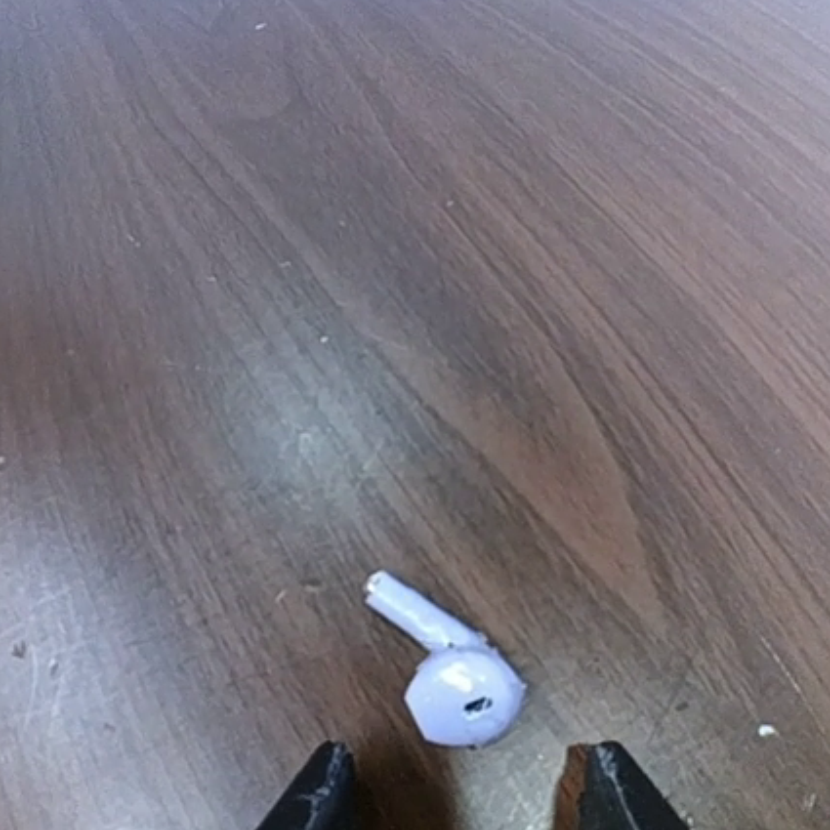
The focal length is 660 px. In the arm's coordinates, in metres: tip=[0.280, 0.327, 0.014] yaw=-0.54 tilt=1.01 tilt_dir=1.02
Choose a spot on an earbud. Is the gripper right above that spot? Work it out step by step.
Earbud: pixel (465, 692)
Spot straight below the gripper: (470, 779)
Gap right in the image ≈ -0.001 m
Gap up in the image ≈ 0.013 m
Image right, in the arm's axes = (cos(yaw), sin(yaw)) = (cos(-0.54), sin(-0.54)) = (0.858, -0.514)
Image up, in the arm's axes = (-sin(yaw), cos(yaw)) = (0.514, 0.858)
Move = gap right × image right + gap up × image up = -0.001 × (0.858, -0.514) + 0.013 × (0.514, 0.858) = (0.006, 0.012) m
Target = tip + move = (0.280, 0.327) + (0.006, 0.012) = (0.286, 0.339) m
Length of the move = √(0.006² + 0.012²) = 0.013 m
Lined up (within 0.02 m)? 0.013 < 0.02, so yes
